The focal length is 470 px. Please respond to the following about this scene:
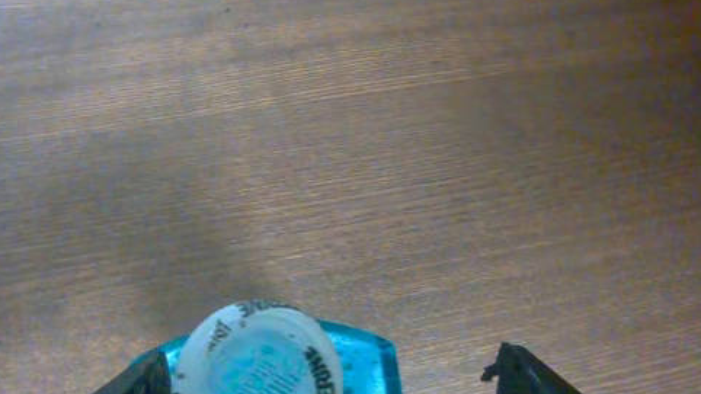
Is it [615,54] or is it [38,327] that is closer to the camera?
[38,327]

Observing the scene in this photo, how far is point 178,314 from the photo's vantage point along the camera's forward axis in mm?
250

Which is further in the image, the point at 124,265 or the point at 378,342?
the point at 124,265

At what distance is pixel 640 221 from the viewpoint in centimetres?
31.8

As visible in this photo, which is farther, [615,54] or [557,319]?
[615,54]

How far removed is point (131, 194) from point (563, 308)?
0.871ft

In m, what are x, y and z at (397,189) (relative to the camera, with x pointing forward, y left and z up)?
(0.302, -0.029, 0.004)

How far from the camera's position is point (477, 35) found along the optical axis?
0.367 meters

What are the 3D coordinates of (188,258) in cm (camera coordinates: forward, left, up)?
(26.4, 9.3, -3.5)

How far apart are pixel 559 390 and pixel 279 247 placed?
0.695 ft

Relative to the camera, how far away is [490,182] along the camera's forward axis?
1.031 feet

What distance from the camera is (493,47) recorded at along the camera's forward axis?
0.364 metres

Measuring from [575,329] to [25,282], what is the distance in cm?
31.2

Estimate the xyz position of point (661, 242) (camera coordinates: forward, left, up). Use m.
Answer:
(0.313, -0.197, -0.029)

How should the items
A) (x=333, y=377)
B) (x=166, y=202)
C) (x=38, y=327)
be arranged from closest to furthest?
(x=333, y=377) → (x=38, y=327) → (x=166, y=202)

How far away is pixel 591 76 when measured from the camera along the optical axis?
1.199 ft

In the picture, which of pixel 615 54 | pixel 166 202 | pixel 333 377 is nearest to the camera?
pixel 333 377

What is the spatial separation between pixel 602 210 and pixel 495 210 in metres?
0.073

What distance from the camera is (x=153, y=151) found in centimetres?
28.8

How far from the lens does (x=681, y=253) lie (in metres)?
0.312

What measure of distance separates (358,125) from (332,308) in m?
0.124

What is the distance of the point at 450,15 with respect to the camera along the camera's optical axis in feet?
1.221

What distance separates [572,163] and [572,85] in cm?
6.8
